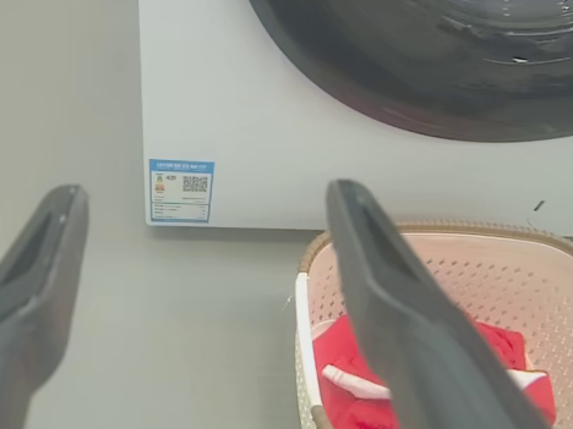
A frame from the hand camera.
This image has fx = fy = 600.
What's the z-distance of the washing machine at (x=219, y=58) from the camera?

Around 50.1 cm.

Depth reading at the red garment at (x=355, y=411)?

Around 58.6 cm.

Find which of point (x=552, y=237) and point (x=301, y=282) lies farther from the camera.

Point (x=552, y=237).

what depth is point (x=261, y=204) at

Around 68.2 cm.

How far does point (x=385, y=91) lie from the point of view of this shot?

Around 50.2 cm.

Compute the depth of point (x=268, y=121) in camera coordinates.

Around 57.1 cm.

